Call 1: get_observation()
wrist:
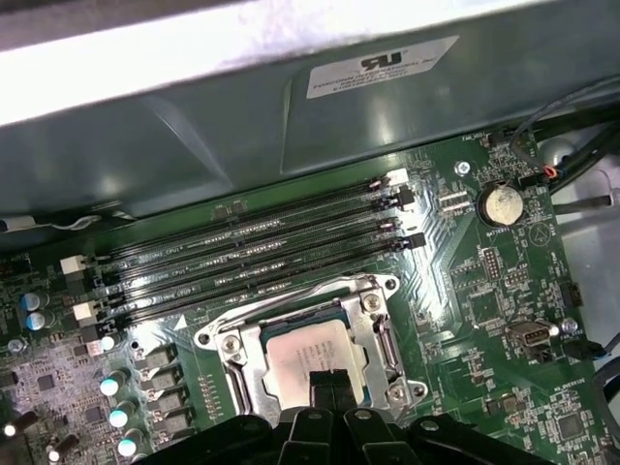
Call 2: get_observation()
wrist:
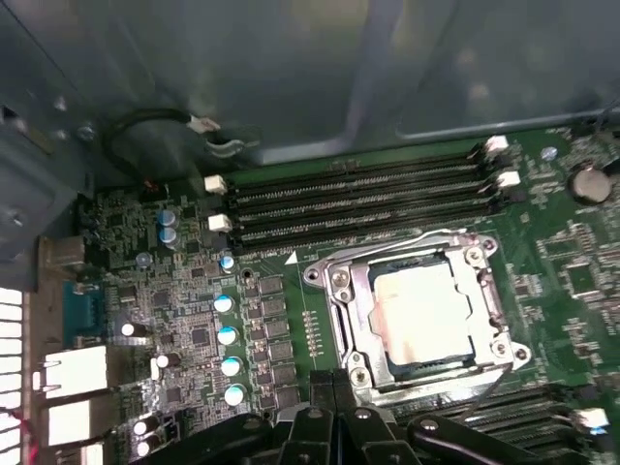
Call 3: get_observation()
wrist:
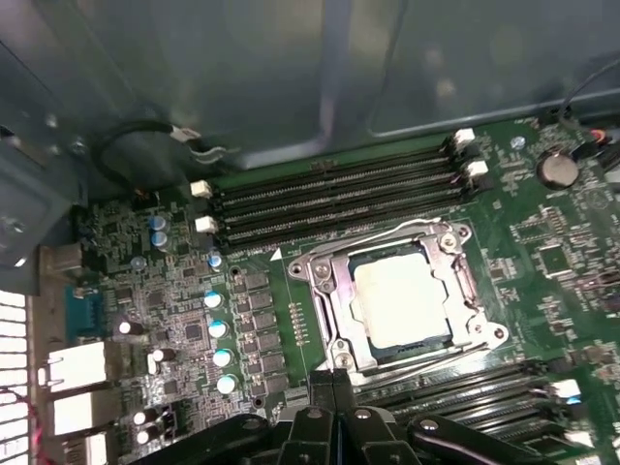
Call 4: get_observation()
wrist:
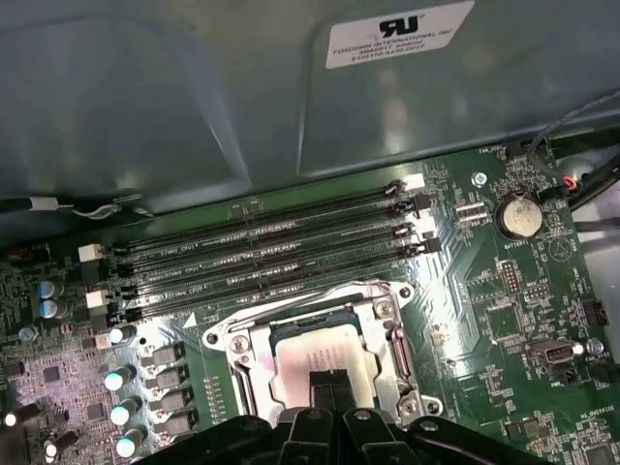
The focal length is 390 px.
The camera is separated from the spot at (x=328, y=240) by 7.3 inches.
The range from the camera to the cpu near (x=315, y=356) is 6.9 inches.
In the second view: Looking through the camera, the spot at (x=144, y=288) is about 7.4 inches away.
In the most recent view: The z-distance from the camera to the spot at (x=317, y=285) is 7.2 inches.
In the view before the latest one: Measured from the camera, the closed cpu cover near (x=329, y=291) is 7.8 inches away.
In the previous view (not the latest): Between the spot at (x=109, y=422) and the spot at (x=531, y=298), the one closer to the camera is the spot at (x=109, y=422).
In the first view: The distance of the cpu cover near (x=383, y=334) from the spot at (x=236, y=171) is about 4.1 inches.
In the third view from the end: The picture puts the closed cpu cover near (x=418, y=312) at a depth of 7.2 inches.
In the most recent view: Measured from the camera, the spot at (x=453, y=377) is 7.3 inches away.
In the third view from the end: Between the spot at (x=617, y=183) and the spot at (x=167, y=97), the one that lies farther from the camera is the spot at (x=617, y=183).
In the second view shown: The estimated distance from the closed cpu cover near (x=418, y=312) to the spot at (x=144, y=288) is 5.3 inches.
